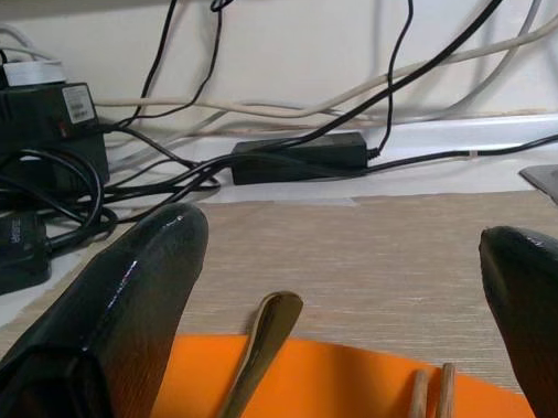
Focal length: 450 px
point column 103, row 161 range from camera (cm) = 51.0
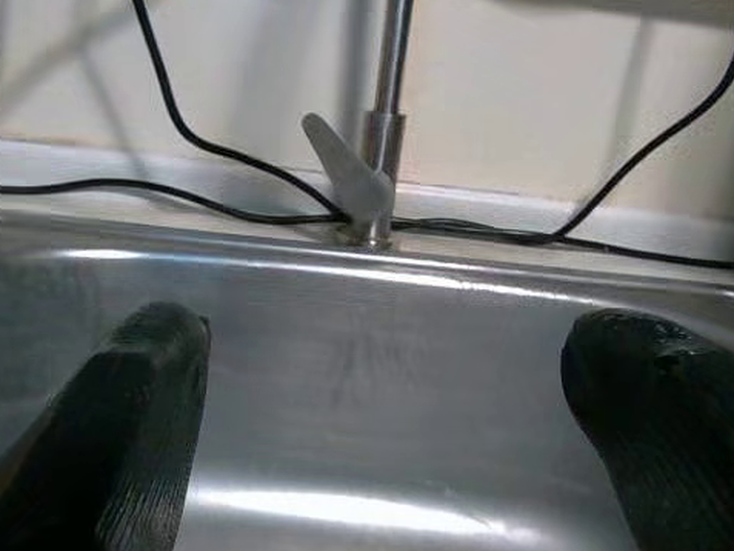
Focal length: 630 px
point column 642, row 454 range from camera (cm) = 8.1
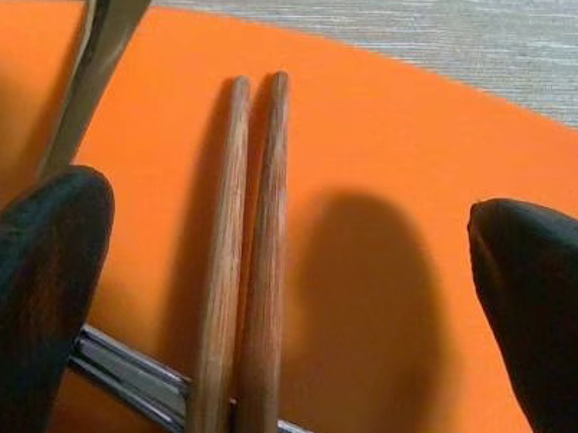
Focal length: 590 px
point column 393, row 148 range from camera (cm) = 13.9
